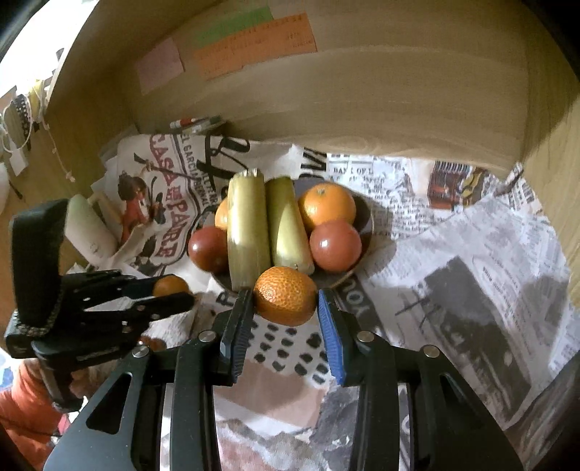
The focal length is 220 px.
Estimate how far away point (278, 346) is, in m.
0.17
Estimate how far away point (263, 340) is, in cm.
18.0
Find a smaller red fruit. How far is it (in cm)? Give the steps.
Pixel: (335, 242)
Opposite edges: (330, 221), (341, 271)
Apparent span = √((341 − 330)² + (271 − 221)²) = 51 px
True span ≈ 4.4 cm
Distance from the camera = focal length × true span / apparent span = 220 × 4.4 / 51 = 19.0 cm
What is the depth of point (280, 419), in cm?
12.4
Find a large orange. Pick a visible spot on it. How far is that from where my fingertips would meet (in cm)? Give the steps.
Where the fingertips would meet: pixel (285, 301), depth ≈ 12.9 cm
Large orange: pixel (327, 201), depth ≈ 21.6 cm
Ahead = object depth − fingertip depth = 21.6 − 12.9 = 8.7 cm
Right of the fingertips ≈ 4.1 cm
Down from the fingertips ≈ -7.4 cm
Straight-line distance = √(ahead² + right² + down²) = √(8.7² + 4.1² + (-7.4)²) = 12.1 cm
